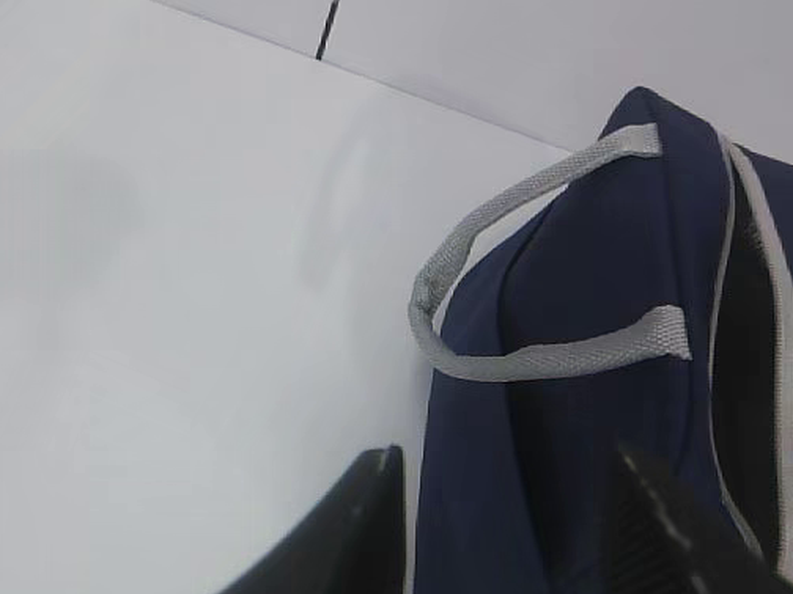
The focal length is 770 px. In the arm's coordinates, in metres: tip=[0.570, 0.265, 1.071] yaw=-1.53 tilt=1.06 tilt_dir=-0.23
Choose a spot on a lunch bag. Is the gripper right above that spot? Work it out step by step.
Lunch bag: pixel (619, 420)
Where the gripper would land: below the image
Error right in the image: about 0.094 m
Error up in the image: about 0.085 m
Image right, in the arm's axes = (cos(yaw), sin(yaw)) = (cos(-1.53), sin(-1.53)) = (0.041, -0.999)
Image up, in the arm's axes = (-sin(yaw), cos(yaw)) = (0.999, 0.041)
Move = error right * image right + error up * image up = 0.094 * (0.041, -0.999) + 0.085 * (0.999, 0.041) = (0.089, -0.090) m
New position = tip + move = (0.570, 0.265) + (0.089, -0.090) = (0.659, 0.175) m
Length of the move = sqrt(0.089^2 + (-0.090)^2) = 0.127 m
Lined up (within 0.02 m)? 0.127 >= 0.02, so no
